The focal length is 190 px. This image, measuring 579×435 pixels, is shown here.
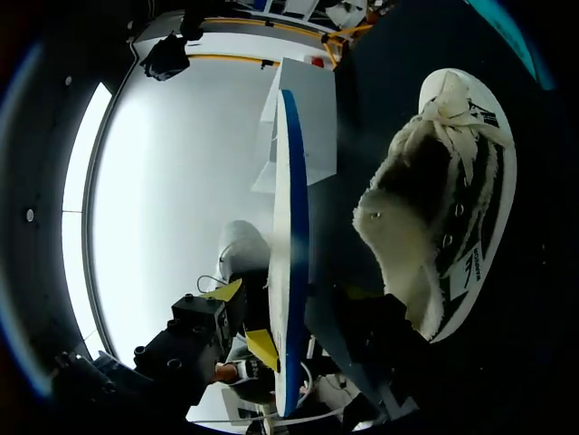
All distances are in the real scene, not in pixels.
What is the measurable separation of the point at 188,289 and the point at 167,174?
0.982 meters

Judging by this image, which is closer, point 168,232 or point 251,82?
point 168,232

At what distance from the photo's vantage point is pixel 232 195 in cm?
149.2

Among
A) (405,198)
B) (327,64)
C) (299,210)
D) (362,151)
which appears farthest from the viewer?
(327,64)

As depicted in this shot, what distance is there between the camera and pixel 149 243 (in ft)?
4.222

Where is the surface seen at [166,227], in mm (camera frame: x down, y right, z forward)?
(96, -1029, 1334)

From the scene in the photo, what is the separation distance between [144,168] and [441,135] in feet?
6.046

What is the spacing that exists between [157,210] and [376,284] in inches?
64.47

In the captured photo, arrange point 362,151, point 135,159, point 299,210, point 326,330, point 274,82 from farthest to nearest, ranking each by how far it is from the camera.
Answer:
point 135,159 > point 274,82 > point 326,330 > point 362,151 > point 299,210

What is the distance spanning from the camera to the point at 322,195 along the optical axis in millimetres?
436

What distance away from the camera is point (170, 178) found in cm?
134.2

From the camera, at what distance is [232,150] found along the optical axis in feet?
4.865

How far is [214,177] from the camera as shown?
4.742ft

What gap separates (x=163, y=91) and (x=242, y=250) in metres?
2.012

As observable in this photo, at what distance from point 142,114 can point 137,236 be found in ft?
3.810

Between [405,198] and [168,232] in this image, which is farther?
[168,232]

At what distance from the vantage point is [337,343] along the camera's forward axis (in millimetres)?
299

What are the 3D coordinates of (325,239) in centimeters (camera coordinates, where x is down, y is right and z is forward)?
(5.3, 7.4, 40.8)

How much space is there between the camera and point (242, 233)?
1.107 feet

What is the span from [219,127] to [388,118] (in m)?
1.556

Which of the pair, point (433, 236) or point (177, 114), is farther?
point (177, 114)

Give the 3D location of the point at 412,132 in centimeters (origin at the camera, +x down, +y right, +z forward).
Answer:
(-5.9, 8.6, 10.7)

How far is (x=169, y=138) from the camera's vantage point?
4.344 ft
